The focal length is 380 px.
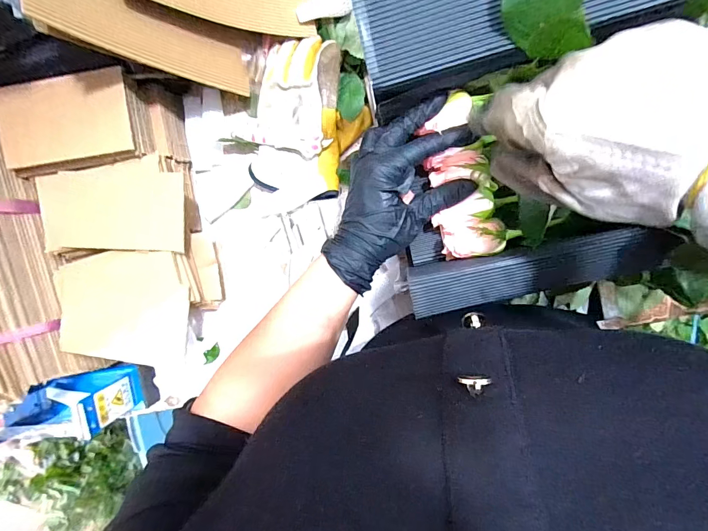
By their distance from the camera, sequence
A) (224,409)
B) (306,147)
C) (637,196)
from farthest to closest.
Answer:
(306,147) → (224,409) → (637,196)

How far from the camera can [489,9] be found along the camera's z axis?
25.1cm

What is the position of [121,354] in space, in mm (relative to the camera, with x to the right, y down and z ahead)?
(-277, 106, 451)

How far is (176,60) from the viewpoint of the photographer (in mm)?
384

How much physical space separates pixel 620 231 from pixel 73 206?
1.721ft

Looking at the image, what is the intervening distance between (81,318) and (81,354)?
0.136ft

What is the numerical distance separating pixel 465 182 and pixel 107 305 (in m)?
0.399

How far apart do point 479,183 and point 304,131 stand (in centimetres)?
23.7

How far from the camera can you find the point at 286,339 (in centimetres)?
29.1

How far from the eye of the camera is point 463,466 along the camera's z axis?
141 mm

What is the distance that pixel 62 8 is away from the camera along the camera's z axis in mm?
291

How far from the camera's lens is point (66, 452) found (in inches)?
61.71

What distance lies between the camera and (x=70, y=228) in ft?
1.390

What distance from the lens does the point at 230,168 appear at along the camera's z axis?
0.490 m

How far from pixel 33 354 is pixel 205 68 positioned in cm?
34.2

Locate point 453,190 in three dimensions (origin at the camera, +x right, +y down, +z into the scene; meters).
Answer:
(0.081, -0.061, 0.306)

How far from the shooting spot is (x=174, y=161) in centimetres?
43.9

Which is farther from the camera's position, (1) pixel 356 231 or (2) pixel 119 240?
(2) pixel 119 240

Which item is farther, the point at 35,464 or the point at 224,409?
the point at 35,464

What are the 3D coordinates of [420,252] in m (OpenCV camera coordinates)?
(0.060, -0.012, 0.342)

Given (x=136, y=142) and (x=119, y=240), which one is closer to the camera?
(x=136, y=142)

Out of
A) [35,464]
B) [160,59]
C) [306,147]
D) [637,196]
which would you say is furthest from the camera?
[35,464]

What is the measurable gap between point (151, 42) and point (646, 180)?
1.363 feet
